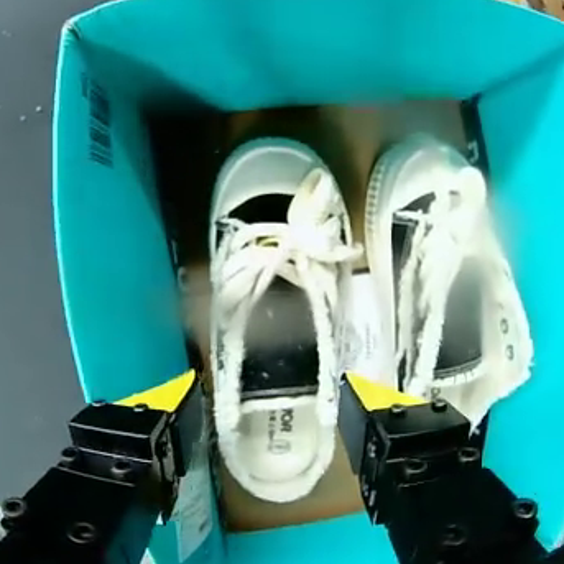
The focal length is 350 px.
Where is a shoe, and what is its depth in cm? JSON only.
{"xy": [283, 250], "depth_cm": 18.3}
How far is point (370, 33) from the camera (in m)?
0.15
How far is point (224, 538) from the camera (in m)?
0.24
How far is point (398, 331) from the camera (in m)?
0.22
